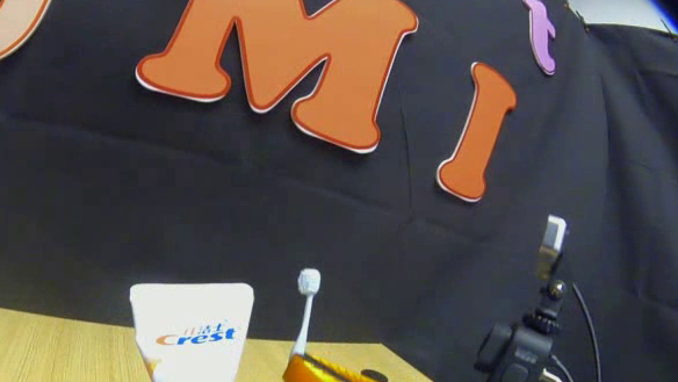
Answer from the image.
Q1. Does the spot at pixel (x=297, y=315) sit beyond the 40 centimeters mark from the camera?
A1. yes

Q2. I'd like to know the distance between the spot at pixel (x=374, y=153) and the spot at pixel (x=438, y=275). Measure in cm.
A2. 35.8 centimeters

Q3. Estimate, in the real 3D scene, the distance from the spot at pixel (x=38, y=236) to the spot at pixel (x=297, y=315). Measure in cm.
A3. 46.2 centimeters

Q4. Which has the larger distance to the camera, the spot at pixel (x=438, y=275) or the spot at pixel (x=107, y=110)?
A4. the spot at pixel (x=438, y=275)

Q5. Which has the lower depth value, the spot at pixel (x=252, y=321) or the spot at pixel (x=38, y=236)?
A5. the spot at pixel (x=38, y=236)

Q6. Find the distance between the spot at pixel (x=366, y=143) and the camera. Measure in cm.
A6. 59.8 centimeters

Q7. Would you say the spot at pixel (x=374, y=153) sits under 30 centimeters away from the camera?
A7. no

